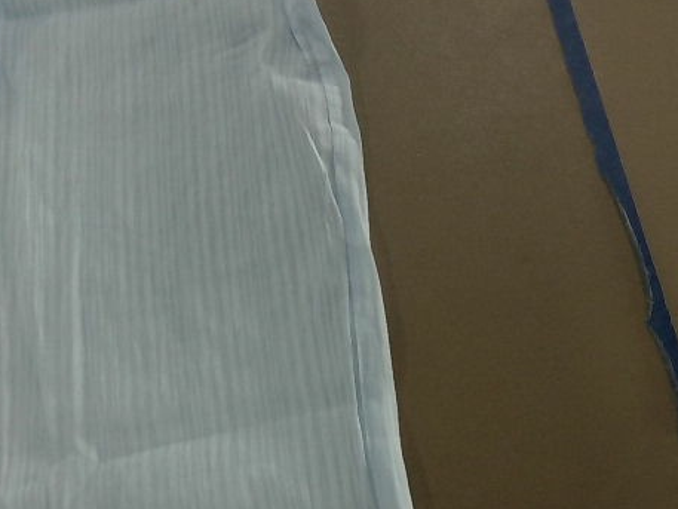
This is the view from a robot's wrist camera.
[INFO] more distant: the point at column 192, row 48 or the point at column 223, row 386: the point at column 192, row 48
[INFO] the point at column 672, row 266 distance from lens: 263mm
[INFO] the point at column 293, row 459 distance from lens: 263mm
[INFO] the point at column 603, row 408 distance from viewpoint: 252mm
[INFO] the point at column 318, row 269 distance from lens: 284mm
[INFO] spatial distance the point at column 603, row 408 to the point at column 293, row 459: 118mm
